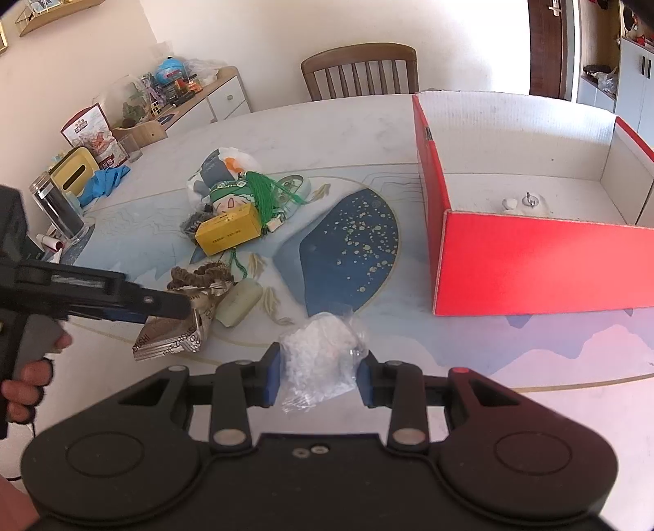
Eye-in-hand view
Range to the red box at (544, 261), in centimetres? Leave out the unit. 15.9
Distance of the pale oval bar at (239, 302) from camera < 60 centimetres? yes
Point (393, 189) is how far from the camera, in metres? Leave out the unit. 0.349
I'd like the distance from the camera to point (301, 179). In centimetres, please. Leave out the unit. 38.5
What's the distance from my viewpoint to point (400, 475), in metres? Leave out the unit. 0.046
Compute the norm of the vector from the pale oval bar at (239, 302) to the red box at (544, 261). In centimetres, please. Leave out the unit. 25.5
